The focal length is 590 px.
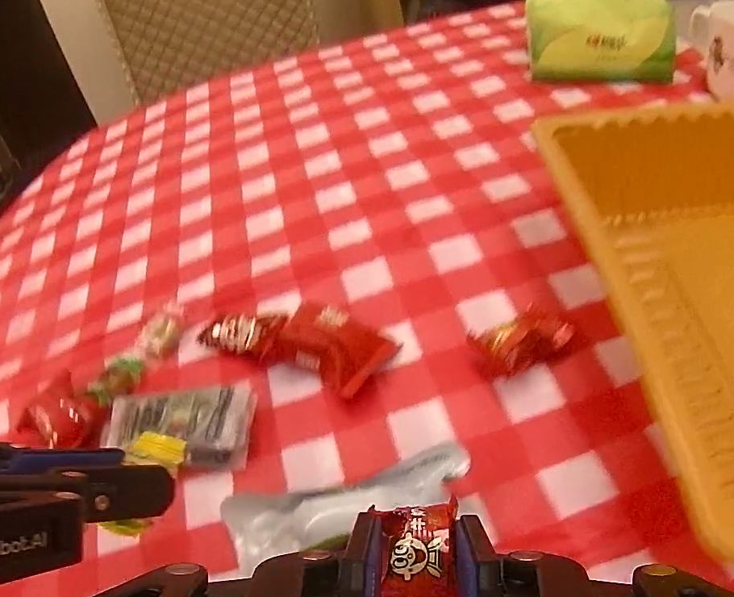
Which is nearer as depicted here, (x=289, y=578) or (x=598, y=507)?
(x=289, y=578)

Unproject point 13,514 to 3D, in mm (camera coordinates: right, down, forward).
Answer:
(-86, 48, 120)

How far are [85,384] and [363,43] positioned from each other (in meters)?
0.527

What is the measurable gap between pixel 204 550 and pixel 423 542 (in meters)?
0.180

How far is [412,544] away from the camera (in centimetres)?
11.6

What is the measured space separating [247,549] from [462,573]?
0.168m

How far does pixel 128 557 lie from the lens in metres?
0.264

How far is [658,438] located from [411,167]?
28.0 cm

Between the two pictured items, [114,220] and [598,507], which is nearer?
[598,507]

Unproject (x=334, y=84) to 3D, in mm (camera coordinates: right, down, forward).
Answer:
(-37, -226, 608)

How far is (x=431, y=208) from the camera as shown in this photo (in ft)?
1.317

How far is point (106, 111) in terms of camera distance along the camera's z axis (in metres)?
1.425

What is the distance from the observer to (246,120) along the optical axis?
59.4cm

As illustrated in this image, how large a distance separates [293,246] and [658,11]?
0.371 m

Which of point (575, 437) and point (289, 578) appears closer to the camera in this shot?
point (289, 578)

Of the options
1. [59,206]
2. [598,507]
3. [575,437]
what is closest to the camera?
[598,507]

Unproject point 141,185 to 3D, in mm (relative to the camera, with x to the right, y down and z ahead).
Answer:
(-217, -114, 549)

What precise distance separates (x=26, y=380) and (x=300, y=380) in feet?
0.717

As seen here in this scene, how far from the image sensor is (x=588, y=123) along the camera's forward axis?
0.330m

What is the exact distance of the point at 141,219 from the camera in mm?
500

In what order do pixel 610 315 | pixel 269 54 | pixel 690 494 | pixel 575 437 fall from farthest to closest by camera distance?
pixel 269 54 > pixel 610 315 > pixel 575 437 > pixel 690 494

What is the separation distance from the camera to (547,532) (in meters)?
0.225

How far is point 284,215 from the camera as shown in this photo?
44.3 centimetres
